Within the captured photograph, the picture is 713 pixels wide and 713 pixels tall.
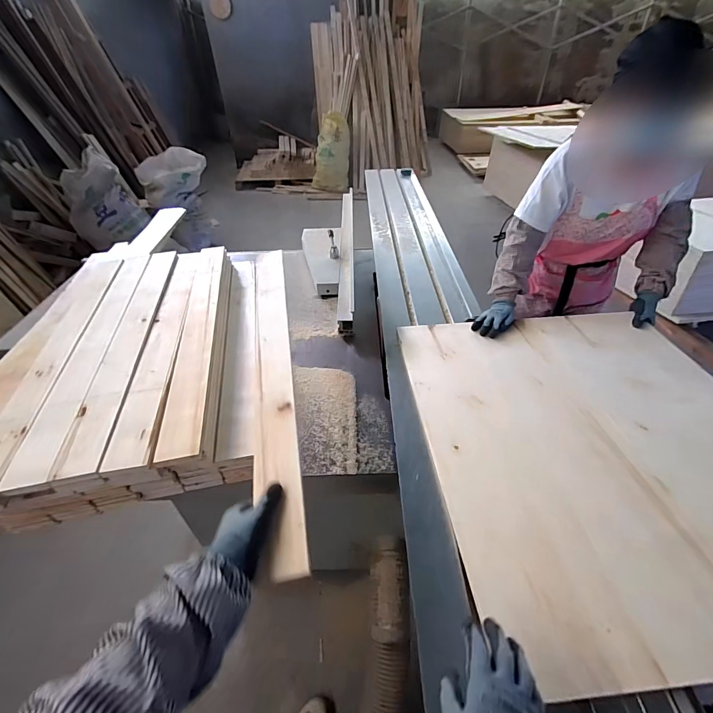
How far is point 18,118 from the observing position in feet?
5.059

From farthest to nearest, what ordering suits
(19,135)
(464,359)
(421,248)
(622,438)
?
(19,135), (421,248), (464,359), (622,438)

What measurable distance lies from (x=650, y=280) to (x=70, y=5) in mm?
2685

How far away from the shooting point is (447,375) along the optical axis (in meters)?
0.877

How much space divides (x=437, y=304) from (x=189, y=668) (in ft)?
3.221

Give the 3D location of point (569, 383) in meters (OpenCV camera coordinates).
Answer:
(0.473, 0.061, 0.826)

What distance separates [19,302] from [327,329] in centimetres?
129.2

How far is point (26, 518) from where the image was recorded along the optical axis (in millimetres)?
598

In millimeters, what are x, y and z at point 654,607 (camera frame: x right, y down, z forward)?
(407, 343, 507)

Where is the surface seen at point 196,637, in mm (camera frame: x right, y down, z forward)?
(-159, 279, 368)

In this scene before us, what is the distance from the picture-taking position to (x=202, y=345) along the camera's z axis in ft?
2.547

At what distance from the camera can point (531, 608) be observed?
1.698 feet

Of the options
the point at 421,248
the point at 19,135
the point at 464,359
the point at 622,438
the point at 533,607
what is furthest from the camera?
the point at 19,135

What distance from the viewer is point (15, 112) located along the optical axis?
1.528 metres

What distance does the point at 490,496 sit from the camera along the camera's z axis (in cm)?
65.6

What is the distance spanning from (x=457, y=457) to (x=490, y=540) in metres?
0.158

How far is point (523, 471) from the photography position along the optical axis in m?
0.691

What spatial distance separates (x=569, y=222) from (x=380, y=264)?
58.3cm

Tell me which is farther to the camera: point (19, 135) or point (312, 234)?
point (19, 135)

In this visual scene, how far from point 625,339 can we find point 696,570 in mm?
601

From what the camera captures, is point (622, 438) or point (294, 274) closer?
point (622, 438)

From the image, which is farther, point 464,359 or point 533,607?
point 464,359

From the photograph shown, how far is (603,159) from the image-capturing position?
931 millimetres
